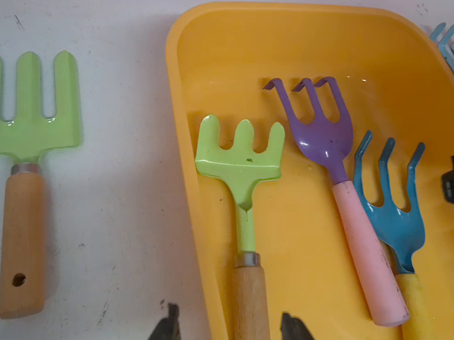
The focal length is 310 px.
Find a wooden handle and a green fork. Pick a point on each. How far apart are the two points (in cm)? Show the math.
Wooden handle: pixel (23, 255), depth ≈ 18.1 cm
Green fork: pixel (237, 166), depth ≈ 25.2 cm
Difference across the image ≈ 13.5 cm
Depth difference = 25.2 - 18.1 = 7.1 cm
Distance = √(difference across the image² + depth difference²) = √(13.5² + 7.1²) = 15.3 cm
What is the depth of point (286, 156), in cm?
28.0
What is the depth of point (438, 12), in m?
0.447
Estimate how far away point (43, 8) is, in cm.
27.8
